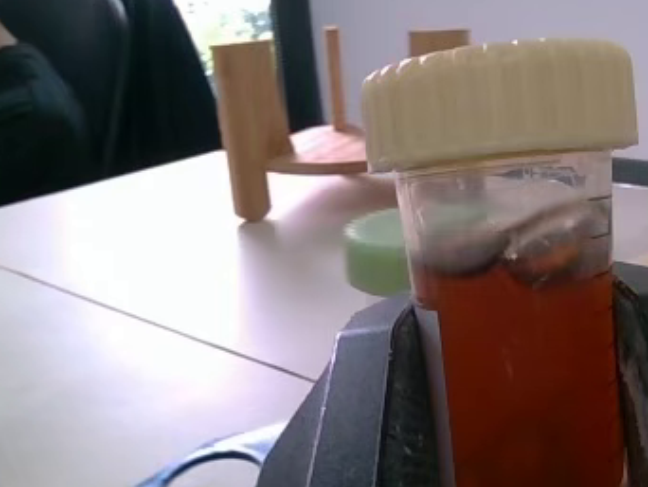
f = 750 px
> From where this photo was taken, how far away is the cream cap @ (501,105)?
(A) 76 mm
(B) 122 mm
A
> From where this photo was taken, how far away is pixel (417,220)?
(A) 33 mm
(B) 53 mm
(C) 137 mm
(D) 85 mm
D
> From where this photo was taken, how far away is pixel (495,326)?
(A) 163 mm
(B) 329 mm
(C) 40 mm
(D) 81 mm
D
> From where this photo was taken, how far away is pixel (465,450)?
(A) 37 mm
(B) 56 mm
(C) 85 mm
C
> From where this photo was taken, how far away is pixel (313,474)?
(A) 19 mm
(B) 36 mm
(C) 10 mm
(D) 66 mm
D
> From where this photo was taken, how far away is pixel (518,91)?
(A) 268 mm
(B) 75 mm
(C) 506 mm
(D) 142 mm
B
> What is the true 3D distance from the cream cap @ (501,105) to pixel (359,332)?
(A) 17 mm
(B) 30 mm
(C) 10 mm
B
